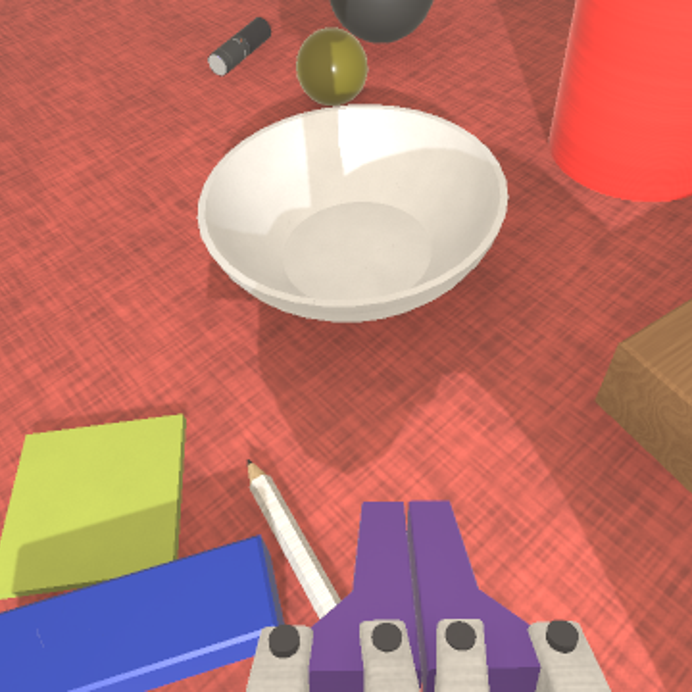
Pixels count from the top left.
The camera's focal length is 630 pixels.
Q: What do the fingertips have to move, sideways, up/down and forward/back, to reach the mug near [687, 89]? A rough figure will do.
A: To get to the mug near [687, 89]: 0.13 metres to the right, 0.05 metres up and 0.18 metres forward.
Q: Align with the pencil near [293, 543]: left or right?
A: Going by the photo, left.
Q: To point the jaws dead-on at the block near [135, 627], how much should they move horizontally and vertically in the tool frame? A rough figure will do.
A: The move is 0.07 metres to the left and 0.06 metres down.
Q: Along the gripper frame's vertical axis, how far is the pencil near [293, 543] from where the gripper points? A rough figure will do.
A: Offset is 0.06 metres down.
Q: Is the gripper pointing at the ball near [331, 66] tightly enough, meaning within 0.023 metres?
A: no
Q: The battery near [239, 47], relative to the gripper: left side or right side?
A: Easy: left.
